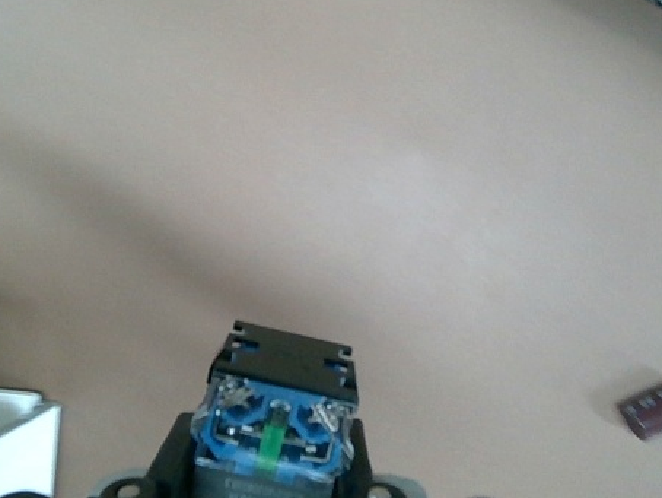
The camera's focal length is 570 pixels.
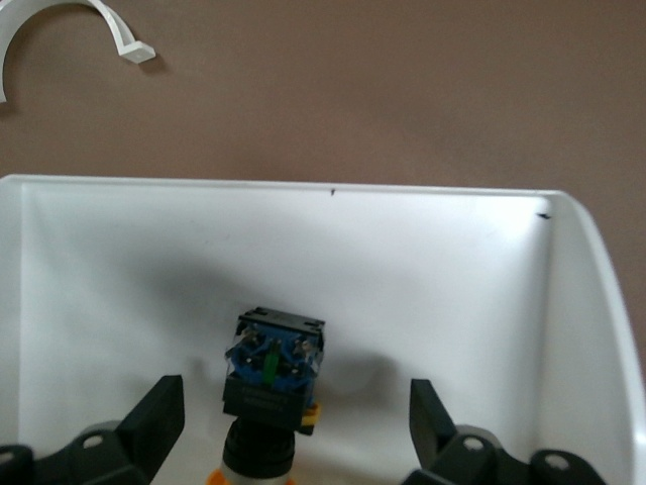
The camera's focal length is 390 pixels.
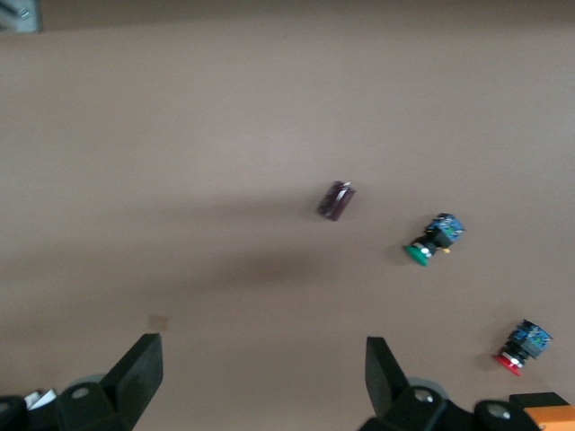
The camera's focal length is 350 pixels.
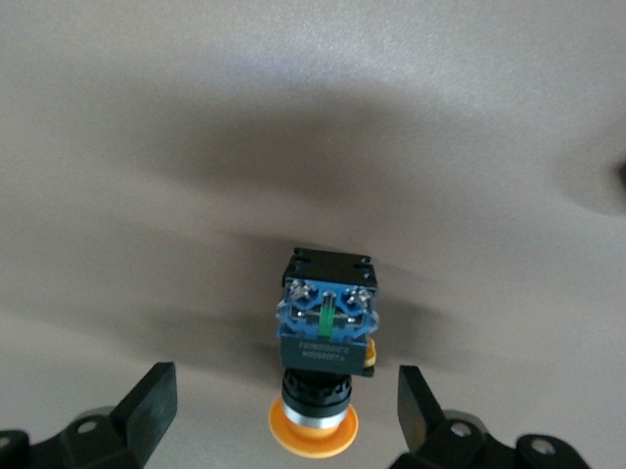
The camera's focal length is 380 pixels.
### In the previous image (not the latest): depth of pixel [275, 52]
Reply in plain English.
47.2cm or so.

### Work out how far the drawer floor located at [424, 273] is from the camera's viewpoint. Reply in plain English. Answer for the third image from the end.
17.9cm from the camera.

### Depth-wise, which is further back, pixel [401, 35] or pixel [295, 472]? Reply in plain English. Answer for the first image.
Pixel [401, 35] is more distant.

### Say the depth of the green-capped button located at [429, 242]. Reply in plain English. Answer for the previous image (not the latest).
Its depth is about 48.8cm.

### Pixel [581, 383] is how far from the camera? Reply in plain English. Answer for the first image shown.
Its depth is about 48.3cm.

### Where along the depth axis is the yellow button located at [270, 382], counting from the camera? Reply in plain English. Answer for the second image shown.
15.4cm from the camera.

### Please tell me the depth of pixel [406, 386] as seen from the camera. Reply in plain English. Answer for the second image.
Maybe 18.6cm.

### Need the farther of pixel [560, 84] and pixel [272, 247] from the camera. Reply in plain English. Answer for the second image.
Pixel [560, 84] is further away.

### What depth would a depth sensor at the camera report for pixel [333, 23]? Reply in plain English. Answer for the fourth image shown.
The camera is 12.7cm from pixel [333, 23].

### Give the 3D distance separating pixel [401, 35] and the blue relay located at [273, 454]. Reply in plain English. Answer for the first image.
The distance is about 41.9cm.

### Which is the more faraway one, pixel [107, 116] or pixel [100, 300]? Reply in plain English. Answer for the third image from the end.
I think pixel [107, 116].

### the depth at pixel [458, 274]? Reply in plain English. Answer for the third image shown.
Its depth is about 52.1cm.

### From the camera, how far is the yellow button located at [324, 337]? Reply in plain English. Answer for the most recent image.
Depth: 13.8cm.

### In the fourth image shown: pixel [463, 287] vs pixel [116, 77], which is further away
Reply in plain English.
My answer is pixel [463, 287].

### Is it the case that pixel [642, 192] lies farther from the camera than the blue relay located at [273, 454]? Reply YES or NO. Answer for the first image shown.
YES

